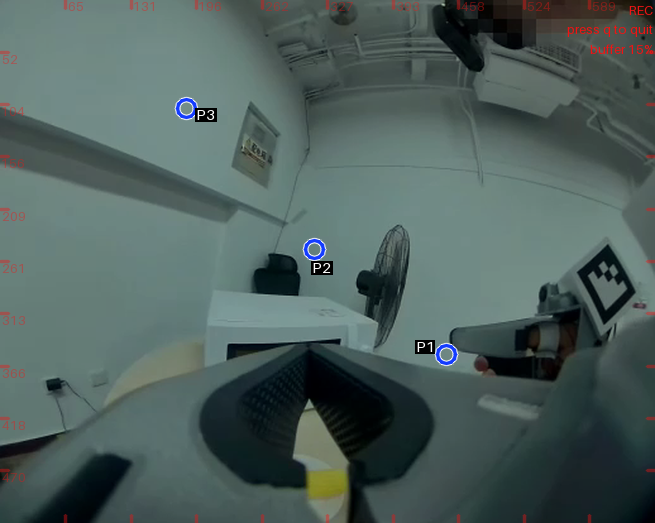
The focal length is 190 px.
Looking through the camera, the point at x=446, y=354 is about 1.50 meters away.
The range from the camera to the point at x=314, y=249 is 1.84 meters.
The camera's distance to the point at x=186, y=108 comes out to 0.66 meters.
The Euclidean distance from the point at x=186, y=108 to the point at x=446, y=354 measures 2.55 meters.
